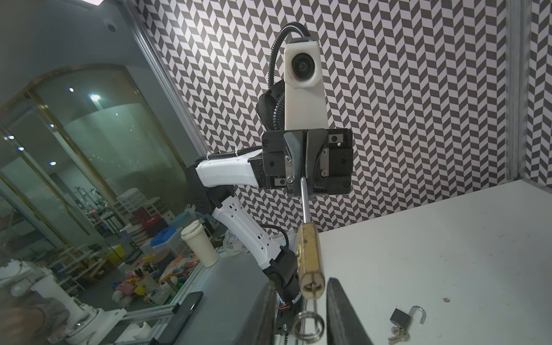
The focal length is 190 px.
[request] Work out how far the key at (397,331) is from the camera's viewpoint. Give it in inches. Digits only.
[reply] 15.4
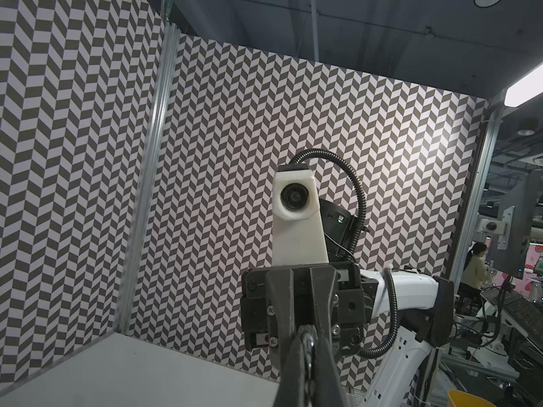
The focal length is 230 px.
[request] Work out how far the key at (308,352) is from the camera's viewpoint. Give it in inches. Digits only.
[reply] 3.2
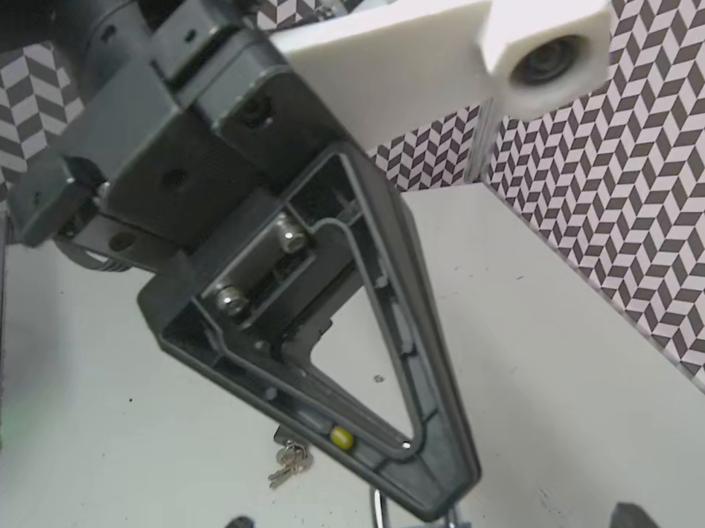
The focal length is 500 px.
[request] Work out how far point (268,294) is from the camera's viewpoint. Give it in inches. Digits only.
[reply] 5.1
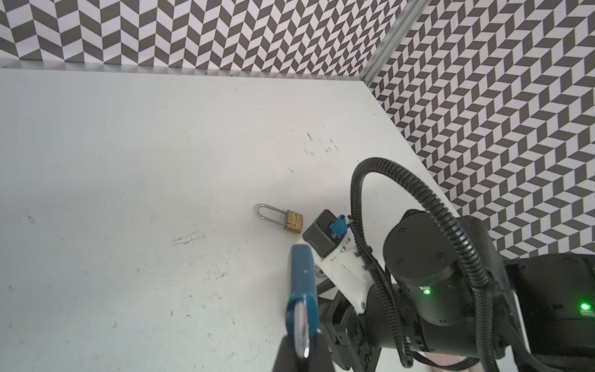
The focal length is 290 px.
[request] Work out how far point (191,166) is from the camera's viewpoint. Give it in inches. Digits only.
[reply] 16.4
